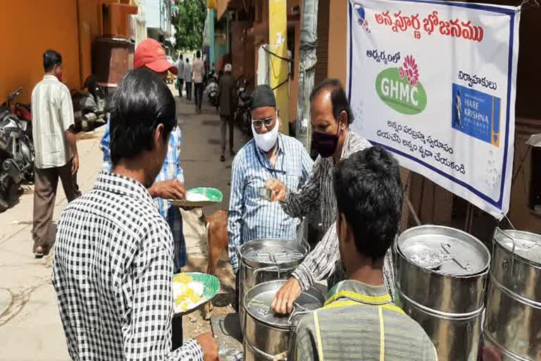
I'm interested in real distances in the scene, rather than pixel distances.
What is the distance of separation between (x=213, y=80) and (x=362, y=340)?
1990 centimetres

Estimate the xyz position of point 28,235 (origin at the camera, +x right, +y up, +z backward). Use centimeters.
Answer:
(-297, -68, -578)

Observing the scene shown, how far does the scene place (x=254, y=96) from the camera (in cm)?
311

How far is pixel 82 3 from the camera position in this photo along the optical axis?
48.3ft

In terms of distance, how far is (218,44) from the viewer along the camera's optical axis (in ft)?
87.7

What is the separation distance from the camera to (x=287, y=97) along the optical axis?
4270 mm

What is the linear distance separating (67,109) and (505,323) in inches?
181

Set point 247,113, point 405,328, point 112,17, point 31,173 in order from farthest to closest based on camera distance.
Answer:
1. point 112,17
2. point 247,113
3. point 31,173
4. point 405,328

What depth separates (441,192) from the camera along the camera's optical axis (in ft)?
15.3

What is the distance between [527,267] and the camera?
2184 millimetres

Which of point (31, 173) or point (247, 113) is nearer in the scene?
point (31, 173)

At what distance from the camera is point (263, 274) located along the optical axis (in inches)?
96.0

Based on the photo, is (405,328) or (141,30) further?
(141,30)

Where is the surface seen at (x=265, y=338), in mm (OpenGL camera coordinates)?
(-19, -655, -1954)

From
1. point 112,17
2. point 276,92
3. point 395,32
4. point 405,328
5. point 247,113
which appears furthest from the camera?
point 112,17

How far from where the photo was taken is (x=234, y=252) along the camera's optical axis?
3332mm

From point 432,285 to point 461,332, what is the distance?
248 mm

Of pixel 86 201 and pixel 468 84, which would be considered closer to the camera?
pixel 86 201

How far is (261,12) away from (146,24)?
101 feet

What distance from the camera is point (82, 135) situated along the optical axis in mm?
13102

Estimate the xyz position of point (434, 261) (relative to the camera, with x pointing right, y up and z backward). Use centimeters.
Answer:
(78, -38, -225)

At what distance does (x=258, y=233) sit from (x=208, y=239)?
4.02 ft

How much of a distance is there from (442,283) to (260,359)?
0.87 m
